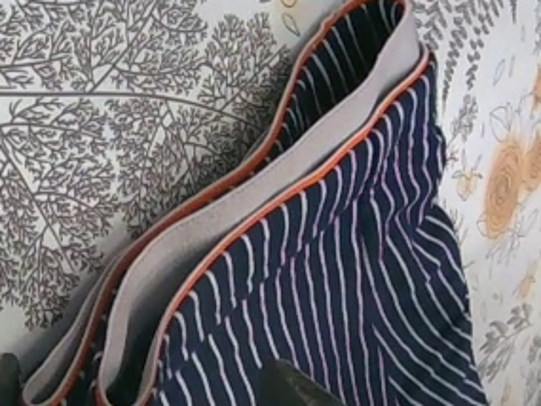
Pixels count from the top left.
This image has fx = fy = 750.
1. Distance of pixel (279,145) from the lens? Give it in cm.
19.3cm
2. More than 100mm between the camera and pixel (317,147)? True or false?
true
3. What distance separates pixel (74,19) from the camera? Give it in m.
0.147m
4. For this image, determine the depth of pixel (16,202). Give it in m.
0.140m
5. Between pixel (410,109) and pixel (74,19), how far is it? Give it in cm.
10.0cm
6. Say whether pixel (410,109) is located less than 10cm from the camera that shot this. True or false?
false
